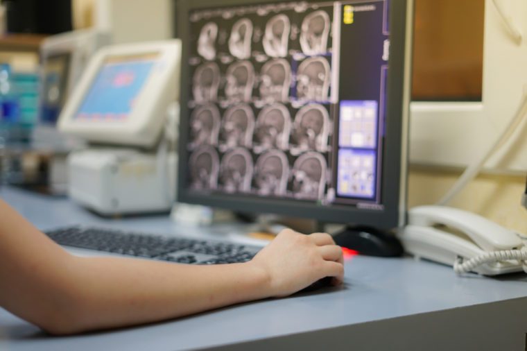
the computer mouse near (369, 242) depth (meters)	1.51
length estimate for the computer mouse near (369, 242) (meters)	0.11
